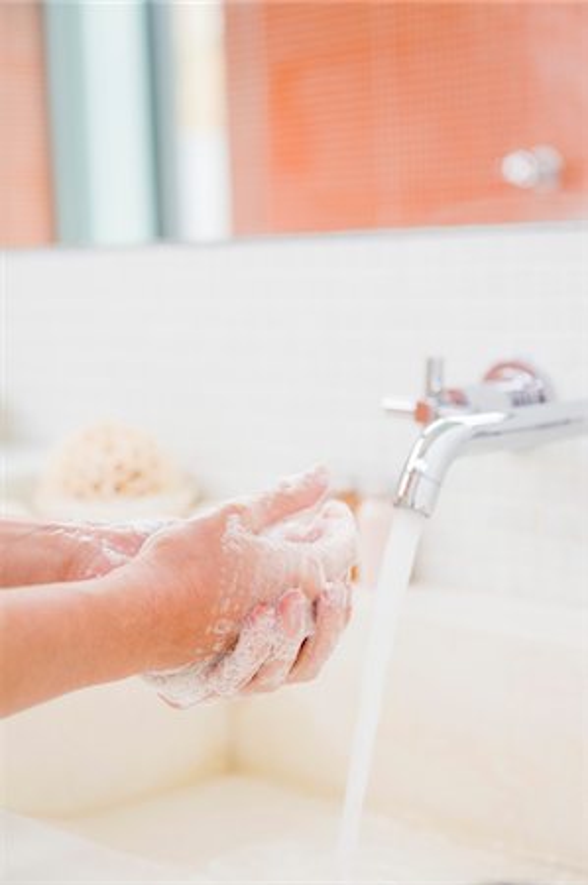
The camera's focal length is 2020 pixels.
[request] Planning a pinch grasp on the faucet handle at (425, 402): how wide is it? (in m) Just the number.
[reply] 0.05
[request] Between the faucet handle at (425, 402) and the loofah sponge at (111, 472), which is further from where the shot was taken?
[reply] loofah sponge
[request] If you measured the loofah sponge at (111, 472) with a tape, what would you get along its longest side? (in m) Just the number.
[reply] 0.12
